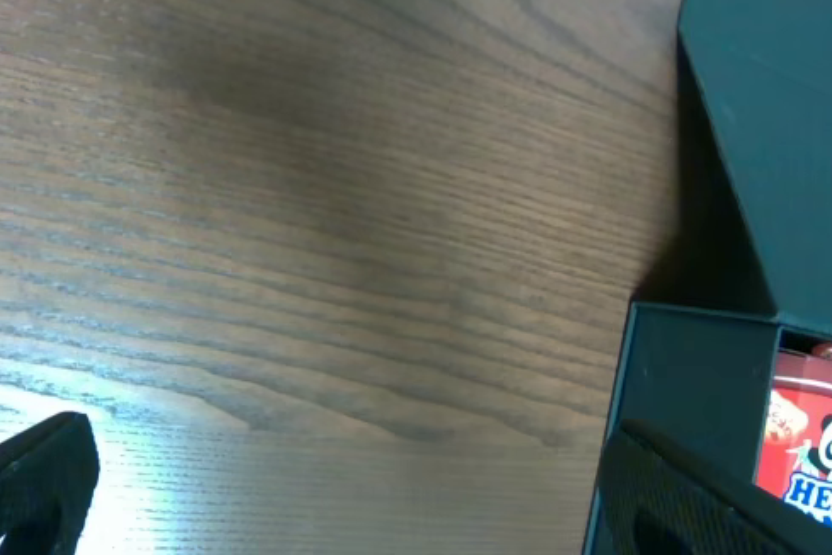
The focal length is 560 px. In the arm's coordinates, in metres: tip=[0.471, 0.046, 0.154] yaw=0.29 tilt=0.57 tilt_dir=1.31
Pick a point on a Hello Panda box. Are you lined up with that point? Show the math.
Hello Panda box: at (822, 452)
Where the gripper would land: (229, 329)
Offset right in the image ≈ 0.248 m
Offset up in the image ≈ -0.050 m
Image right, in the arm's axes = (cos(yaw), sin(yaw)) = (cos(0.29), sin(0.29)) = (0.958, 0.286)
Image up, in the arm's axes = (-sin(yaw), cos(yaw)) = (-0.286, 0.958)
Move = offset right * image right + offset up * image up = 0.248 * (0.958, 0.286) + (-0.050) * (-0.286, 0.958) = (0.252, 0.023) m
New position = tip + move = (0.471, 0.046) + (0.252, 0.023) = (0.723, 0.069) m
Distance to move = sqrt(0.252^2 + 0.023^2) = 0.253 m
Lined up (within 0.02 m)? 0.253 >= 0.02, so no
